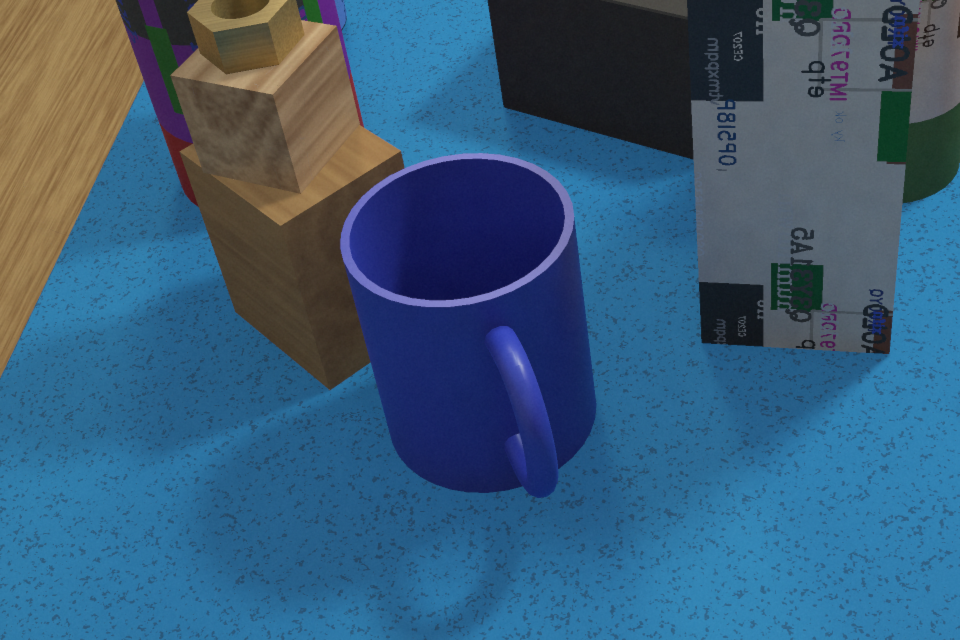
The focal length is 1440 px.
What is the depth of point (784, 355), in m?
0.53
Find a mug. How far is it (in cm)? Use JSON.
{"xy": [466, 342], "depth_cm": 45.2}
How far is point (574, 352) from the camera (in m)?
0.48
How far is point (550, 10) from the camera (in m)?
0.61
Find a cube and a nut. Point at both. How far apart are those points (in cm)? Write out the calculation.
Cube: at (271, 113), depth ~ 48.3 cm
Nut: at (247, 35), depth ~ 47.9 cm
Difference across the image ~ 2.7 cm
Depth difference = 48.3 - 47.9 = 0.4 cm
Distance = sqrt(difference across the image**2 + depth difference**2) = sqrt(2.7**2 + 0.4**2) = 2.7 cm
